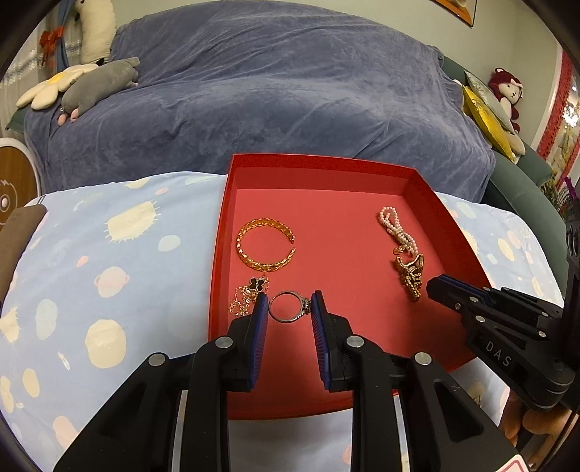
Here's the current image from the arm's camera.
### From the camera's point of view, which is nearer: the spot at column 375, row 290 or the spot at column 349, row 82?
The spot at column 375, row 290

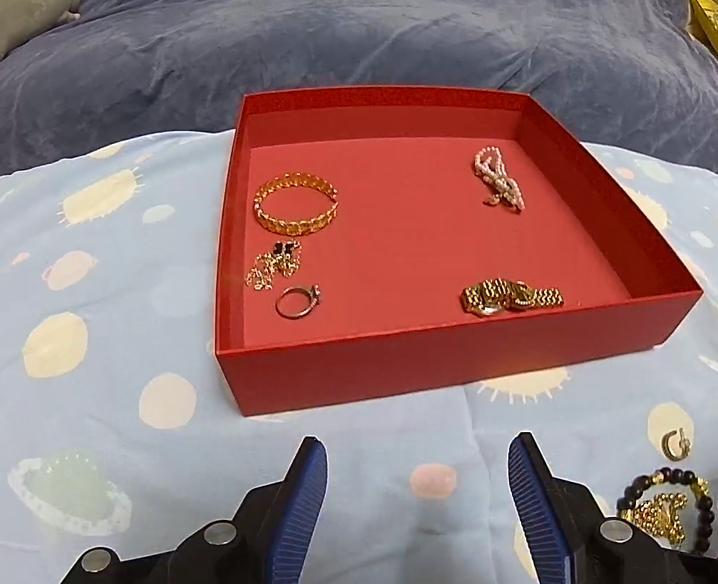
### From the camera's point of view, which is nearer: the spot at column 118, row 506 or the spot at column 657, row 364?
The spot at column 118, row 506

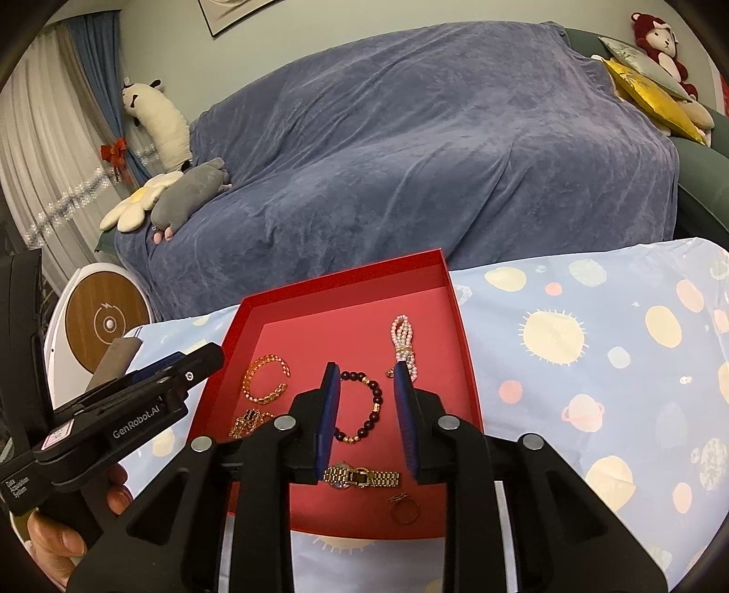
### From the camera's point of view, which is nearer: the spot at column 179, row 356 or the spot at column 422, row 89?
The spot at column 179, row 356

